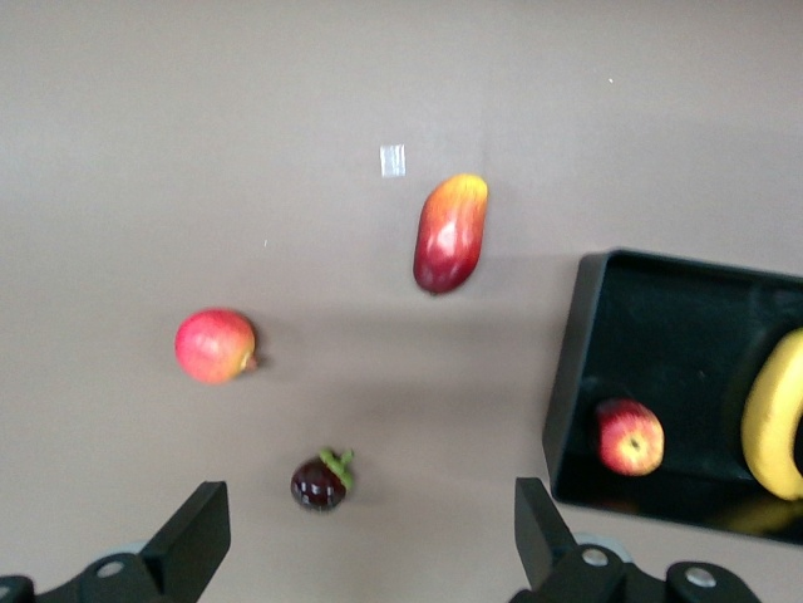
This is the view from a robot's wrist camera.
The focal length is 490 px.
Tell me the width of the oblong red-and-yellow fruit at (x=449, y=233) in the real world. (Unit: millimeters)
62
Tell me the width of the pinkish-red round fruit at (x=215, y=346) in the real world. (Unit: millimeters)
79
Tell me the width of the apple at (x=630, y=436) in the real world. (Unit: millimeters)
66
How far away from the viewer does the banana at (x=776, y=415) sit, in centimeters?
48.8
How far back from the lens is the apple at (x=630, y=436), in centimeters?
47.7
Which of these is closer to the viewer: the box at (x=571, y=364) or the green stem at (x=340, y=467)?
box
